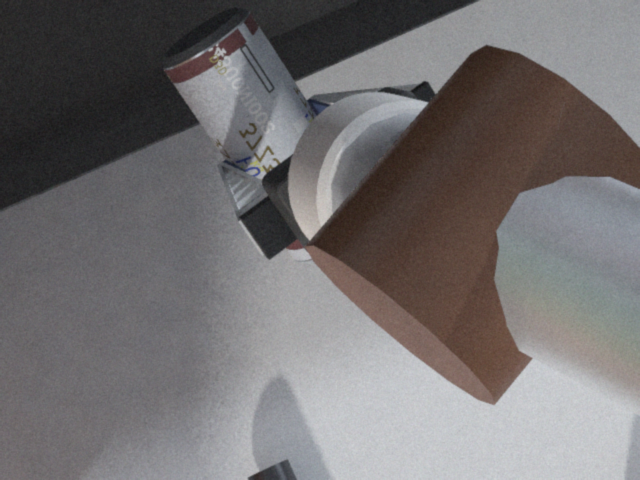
spatial distance the surface at column 419, row 201 to the surface at column 335, row 203: 0.09 m
farther from lens, the surface at column 419, row 201 or the surface at column 278, row 465: the surface at column 278, row 465
far object the surface at column 375, row 232 vs the surface at column 335, row 203: the surface at column 335, row 203
the surface at column 531, row 220 observed depth: 0.43 m
range to the surface at column 506, row 372: 0.45 m
the surface at column 386, row 324 depth: 0.49 m
